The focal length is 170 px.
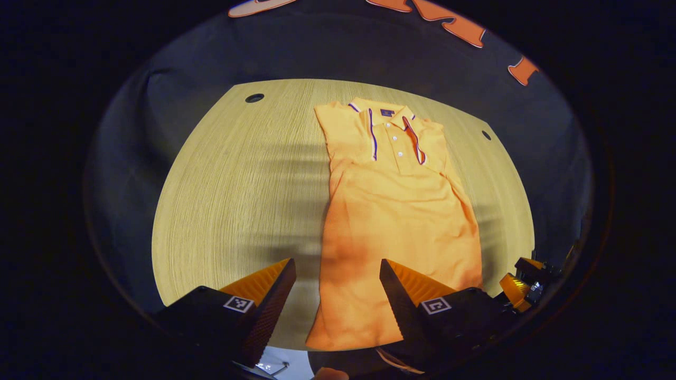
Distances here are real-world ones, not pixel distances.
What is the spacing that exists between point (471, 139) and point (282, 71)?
0.675 metres

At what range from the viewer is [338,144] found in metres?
0.304

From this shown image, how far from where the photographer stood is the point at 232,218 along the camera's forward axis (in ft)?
0.751

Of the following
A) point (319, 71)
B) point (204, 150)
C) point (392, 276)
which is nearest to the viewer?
point (392, 276)

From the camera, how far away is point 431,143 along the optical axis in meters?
0.333

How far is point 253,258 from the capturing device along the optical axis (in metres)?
0.209

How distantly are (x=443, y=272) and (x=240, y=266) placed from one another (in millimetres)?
326

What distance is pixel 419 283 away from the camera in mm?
96

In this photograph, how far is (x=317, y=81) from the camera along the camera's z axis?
43.3 centimetres

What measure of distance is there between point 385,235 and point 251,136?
33.0 cm

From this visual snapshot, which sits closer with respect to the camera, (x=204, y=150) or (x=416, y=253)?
(x=416, y=253)

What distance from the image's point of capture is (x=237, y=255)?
20.6 cm

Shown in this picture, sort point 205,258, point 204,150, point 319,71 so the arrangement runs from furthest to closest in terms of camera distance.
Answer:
point 319,71, point 204,150, point 205,258

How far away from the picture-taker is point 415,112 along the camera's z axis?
409mm

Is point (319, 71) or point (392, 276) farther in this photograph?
point (319, 71)

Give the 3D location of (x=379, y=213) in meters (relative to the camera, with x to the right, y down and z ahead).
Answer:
(0.064, 0.035, 0.254)

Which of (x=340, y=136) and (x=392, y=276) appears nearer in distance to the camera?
(x=392, y=276)

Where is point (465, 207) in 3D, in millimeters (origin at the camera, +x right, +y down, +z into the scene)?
(262, 32, 274)

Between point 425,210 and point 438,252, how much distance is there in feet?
0.284

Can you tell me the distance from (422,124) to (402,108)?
2.92 inches

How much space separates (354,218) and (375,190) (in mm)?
66

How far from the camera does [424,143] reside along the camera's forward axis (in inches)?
12.98

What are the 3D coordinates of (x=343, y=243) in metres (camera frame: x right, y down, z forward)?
(0.007, 0.080, 0.229)
